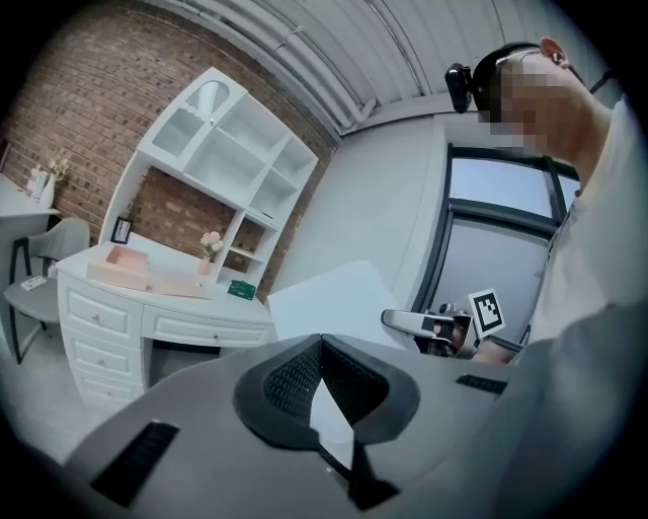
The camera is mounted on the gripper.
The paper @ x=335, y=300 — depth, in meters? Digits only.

0.24

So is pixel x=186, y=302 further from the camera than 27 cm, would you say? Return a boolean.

True

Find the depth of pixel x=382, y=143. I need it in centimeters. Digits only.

118

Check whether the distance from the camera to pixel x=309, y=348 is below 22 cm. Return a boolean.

True

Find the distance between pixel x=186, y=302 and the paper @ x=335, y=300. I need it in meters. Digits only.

0.65

